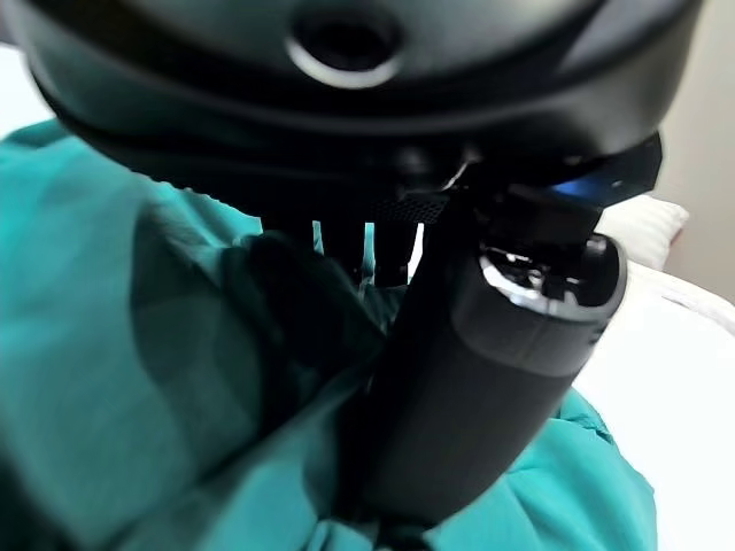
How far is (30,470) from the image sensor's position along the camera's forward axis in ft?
0.240

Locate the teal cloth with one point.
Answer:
(116, 346)

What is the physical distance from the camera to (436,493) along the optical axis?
3.06 inches

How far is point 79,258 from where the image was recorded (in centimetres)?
10.7

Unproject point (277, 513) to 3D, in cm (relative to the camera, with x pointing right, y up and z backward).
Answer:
(-2.4, -5.1, -7.9)

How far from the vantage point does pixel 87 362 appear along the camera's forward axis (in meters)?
0.090

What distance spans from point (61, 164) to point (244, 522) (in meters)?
0.143

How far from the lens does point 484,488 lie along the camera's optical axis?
0.257 feet

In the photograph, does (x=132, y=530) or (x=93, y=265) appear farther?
(x=93, y=265)

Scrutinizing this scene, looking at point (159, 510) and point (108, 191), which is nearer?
point (159, 510)

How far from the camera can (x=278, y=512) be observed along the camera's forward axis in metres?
0.079

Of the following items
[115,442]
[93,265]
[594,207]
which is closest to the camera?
[594,207]

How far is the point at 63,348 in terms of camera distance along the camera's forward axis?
0.296 ft

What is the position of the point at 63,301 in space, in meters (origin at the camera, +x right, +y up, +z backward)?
(-0.091, -0.003, -0.098)

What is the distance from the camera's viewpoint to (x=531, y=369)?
6.0 centimetres

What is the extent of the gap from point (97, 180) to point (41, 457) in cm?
9.8

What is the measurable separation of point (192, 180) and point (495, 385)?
69mm

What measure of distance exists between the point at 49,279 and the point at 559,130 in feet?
0.441
